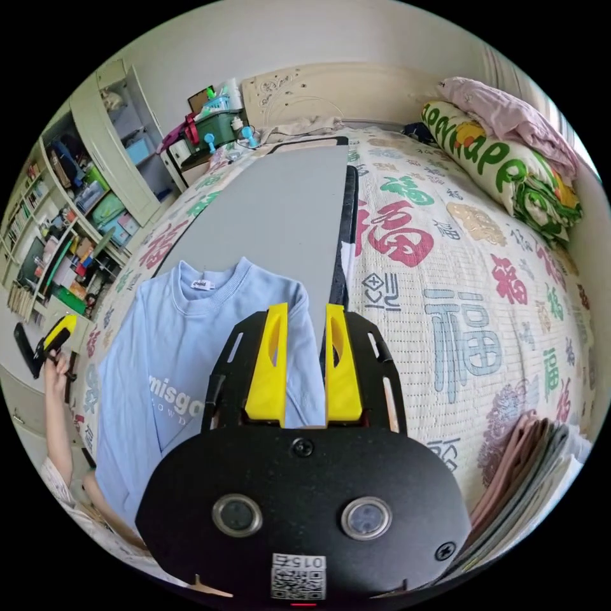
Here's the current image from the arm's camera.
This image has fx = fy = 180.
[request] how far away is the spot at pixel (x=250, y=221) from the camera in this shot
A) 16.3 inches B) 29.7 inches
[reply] A) 16.3 inches
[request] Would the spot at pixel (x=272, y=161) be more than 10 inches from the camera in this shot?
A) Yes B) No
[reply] A) Yes
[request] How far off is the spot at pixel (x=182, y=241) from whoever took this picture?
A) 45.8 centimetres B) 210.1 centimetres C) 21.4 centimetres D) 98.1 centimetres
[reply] A) 45.8 centimetres
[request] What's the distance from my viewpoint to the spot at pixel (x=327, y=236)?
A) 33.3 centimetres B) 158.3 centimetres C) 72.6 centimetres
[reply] A) 33.3 centimetres
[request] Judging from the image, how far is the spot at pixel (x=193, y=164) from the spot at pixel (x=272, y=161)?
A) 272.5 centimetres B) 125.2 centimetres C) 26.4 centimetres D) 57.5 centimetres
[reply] B) 125.2 centimetres
